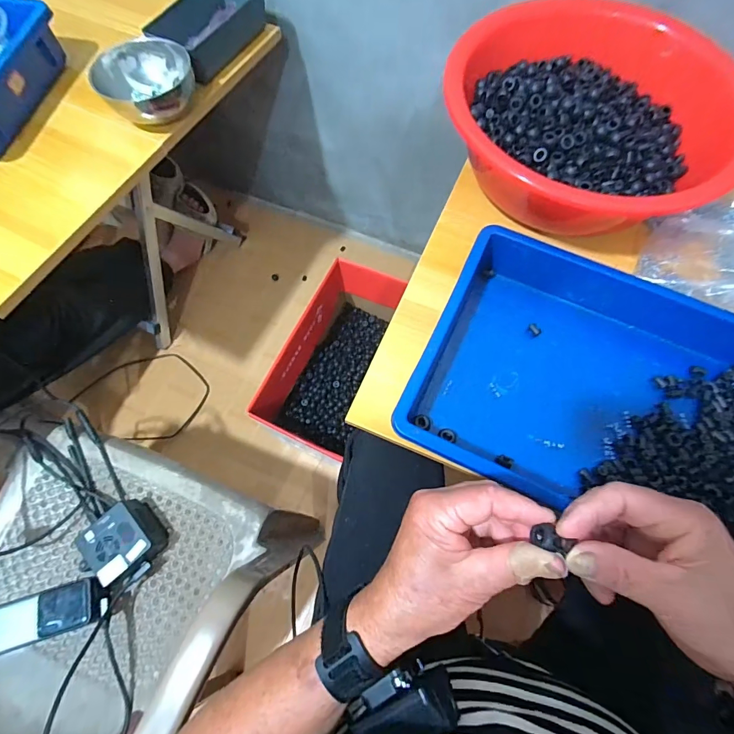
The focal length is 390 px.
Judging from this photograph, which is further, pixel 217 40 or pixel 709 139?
pixel 217 40

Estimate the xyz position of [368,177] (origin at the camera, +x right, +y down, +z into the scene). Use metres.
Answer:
(0.006, -0.440, 0.903)

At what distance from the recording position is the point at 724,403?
37.9cm

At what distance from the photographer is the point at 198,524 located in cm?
55.1

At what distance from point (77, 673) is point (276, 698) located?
421 millimetres

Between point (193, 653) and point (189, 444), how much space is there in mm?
625

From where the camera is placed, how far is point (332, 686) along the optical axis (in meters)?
0.24

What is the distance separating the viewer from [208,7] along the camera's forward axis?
611mm

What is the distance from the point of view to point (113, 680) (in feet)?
1.60

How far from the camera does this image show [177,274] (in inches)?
40.59

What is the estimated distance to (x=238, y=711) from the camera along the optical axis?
254 mm

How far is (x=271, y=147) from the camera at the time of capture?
3.100 feet

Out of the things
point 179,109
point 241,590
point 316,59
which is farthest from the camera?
point 316,59

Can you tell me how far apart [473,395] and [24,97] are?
719 mm

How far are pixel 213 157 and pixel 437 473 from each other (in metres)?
1.09

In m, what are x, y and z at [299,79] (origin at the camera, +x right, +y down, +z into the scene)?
(-0.129, -0.563, 0.766)

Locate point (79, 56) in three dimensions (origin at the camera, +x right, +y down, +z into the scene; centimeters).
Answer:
(-44.2, -48.1, 62.3)

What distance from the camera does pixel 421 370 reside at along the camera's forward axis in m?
0.35

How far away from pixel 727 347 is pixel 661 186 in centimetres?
19.8

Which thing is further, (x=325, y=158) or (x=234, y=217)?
(x=234, y=217)

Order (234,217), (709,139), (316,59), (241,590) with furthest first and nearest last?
1. (234,217)
2. (316,59)
3. (709,139)
4. (241,590)

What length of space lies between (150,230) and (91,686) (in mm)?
735

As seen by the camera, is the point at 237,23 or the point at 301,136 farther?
the point at 301,136
